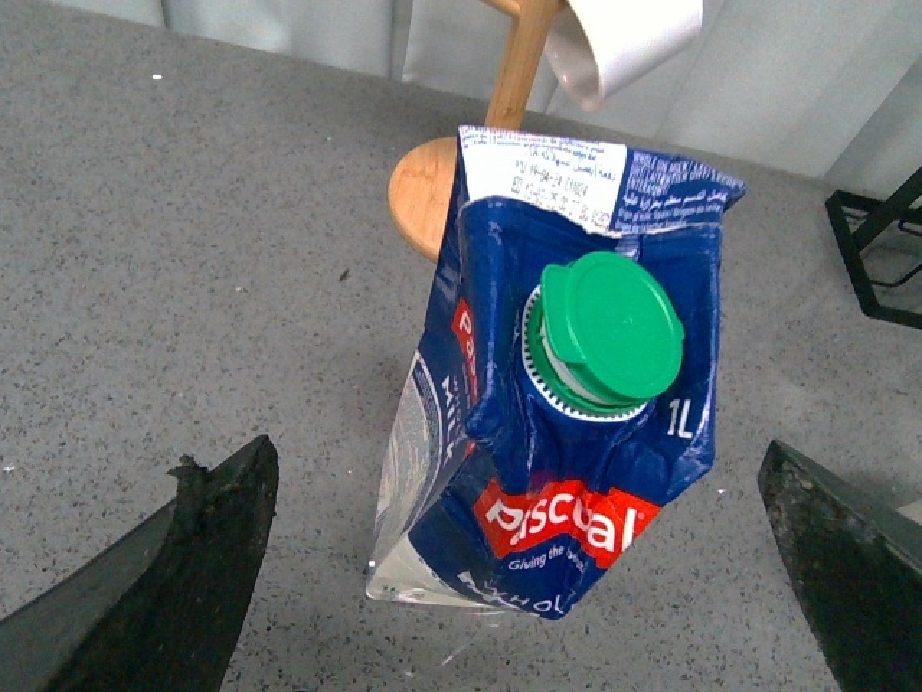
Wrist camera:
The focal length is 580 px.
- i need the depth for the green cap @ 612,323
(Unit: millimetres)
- 109 millimetres
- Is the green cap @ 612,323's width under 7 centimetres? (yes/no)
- yes
